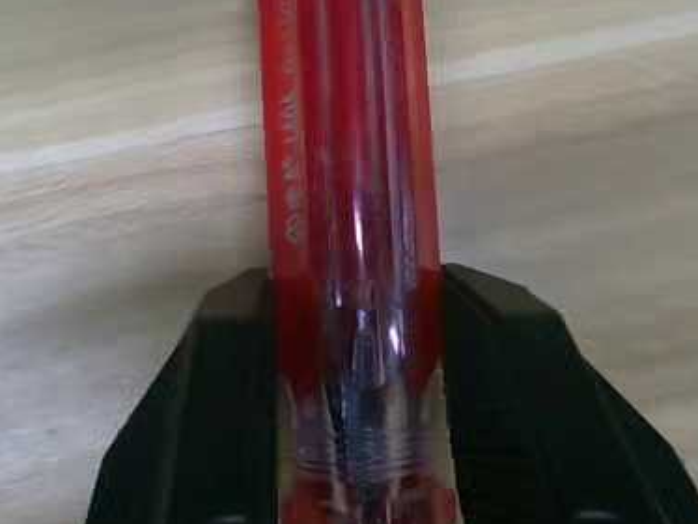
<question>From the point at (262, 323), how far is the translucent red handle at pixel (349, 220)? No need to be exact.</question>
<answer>19 mm</answer>
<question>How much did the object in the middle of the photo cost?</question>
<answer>The photo can't show what it cost.</answer>
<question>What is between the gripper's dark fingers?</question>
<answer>A translucent red, pen-like object</answer>
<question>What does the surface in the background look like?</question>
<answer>Light wood grain</answer>
